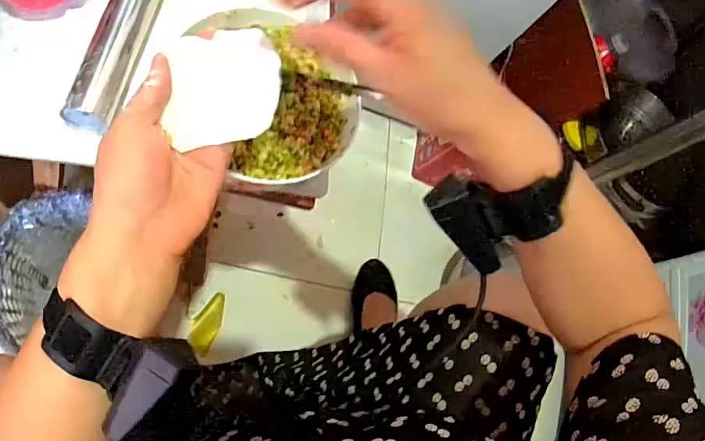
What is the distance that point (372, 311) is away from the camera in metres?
0.910

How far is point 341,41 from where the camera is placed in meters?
0.253

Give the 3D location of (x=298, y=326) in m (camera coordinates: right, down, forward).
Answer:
(-0.096, 0.195, 0.875)

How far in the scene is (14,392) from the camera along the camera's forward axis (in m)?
0.218

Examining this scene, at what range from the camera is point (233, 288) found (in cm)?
85.3

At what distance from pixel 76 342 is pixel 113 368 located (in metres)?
0.026

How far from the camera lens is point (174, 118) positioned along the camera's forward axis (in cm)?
29.4

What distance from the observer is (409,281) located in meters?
0.974

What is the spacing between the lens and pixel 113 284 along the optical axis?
23.9 cm

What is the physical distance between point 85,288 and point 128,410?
73 mm

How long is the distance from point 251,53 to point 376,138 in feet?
2.533

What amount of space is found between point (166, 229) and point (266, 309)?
2.062ft

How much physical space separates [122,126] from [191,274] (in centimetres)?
62.6

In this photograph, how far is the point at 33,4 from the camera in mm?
379

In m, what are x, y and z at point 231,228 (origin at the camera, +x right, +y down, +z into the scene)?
(-0.226, 0.016, 0.883)

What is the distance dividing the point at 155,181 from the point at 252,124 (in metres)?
0.079

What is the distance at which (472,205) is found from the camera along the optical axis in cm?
30.9

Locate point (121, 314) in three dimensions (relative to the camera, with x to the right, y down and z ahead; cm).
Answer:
(-12.7, 5.3, 24.3)
